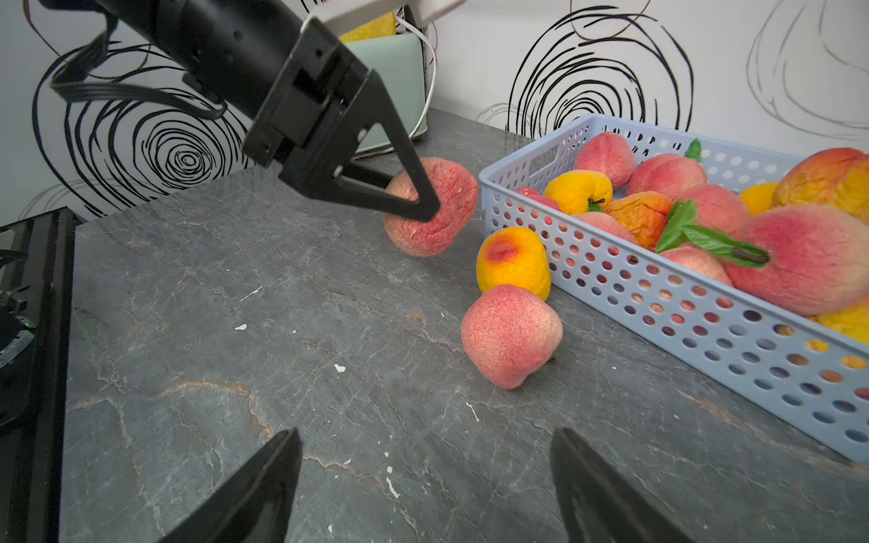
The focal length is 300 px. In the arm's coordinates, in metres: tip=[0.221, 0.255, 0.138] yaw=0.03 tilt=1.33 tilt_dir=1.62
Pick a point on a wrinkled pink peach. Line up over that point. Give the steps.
Wrinkled pink peach: pixel (447, 207)
Where the gripper would land: (443, 542)
Gap right in the picture ≈ 0.012 m
Gap up in the picture ≈ 0.137 m
Picture right, in the arm's axes = (cos(yaw), sin(yaw)) = (cos(0.03), sin(0.03)) = (1.000, 0.030)
Picture up, in the arm's axes = (-sin(yaw), cos(yaw)) = (-0.030, 1.000)
Move = gap right · picture right + gap up · picture up = 0.012 · (1.000, 0.030) + 0.137 · (-0.030, 1.000) = (0.008, 0.137) m
New position = tip + move = (0.221, 0.255) + (0.008, 0.137) = (0.229, 0.392) m
Length of the move = √(0.008² + 0.137²) = 0.137 m
Lined up before the move (within 0.02 m)? 0.137 ≥ 0.02, so no
